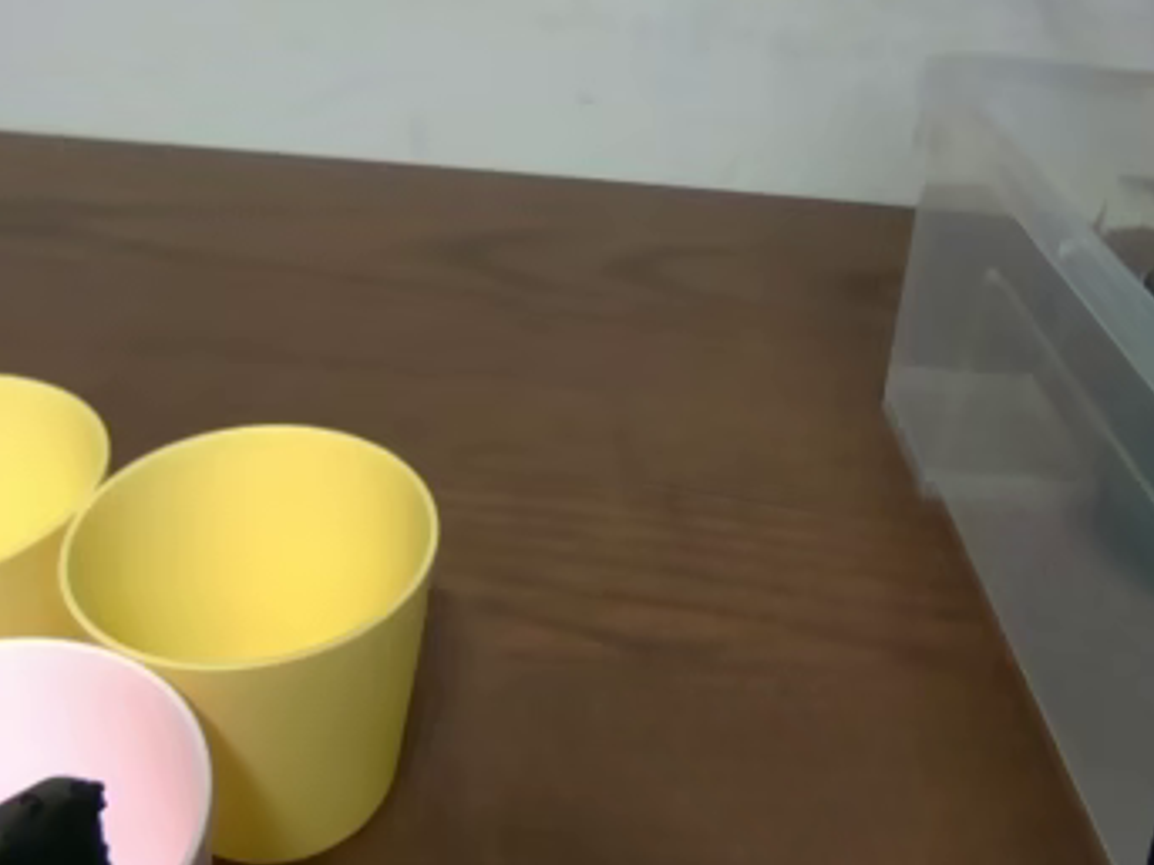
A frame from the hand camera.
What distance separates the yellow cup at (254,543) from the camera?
10.8 inches
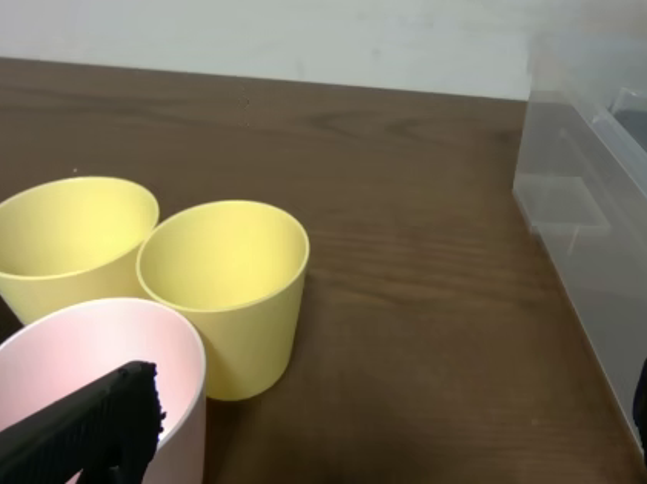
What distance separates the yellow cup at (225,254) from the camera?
10.8 inches
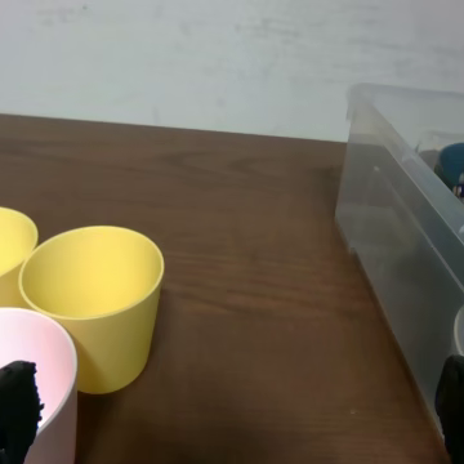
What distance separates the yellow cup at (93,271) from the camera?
10.8 inches
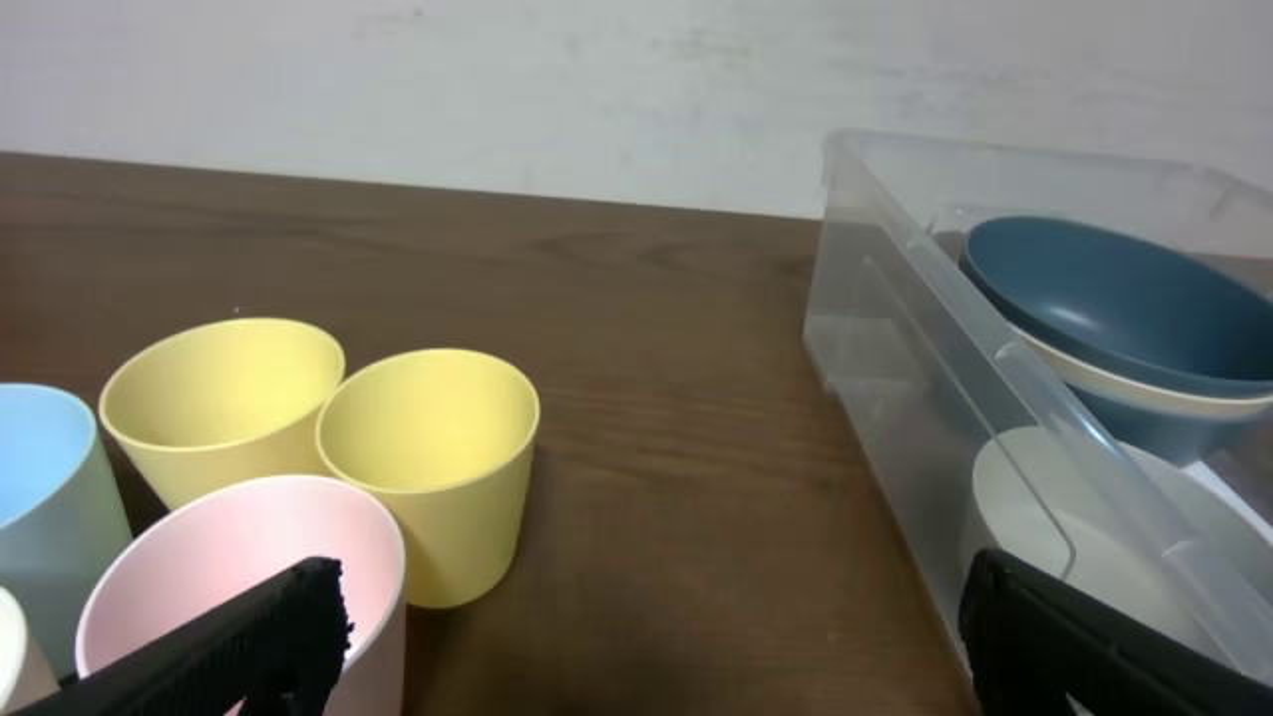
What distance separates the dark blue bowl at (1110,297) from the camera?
15.9 inches
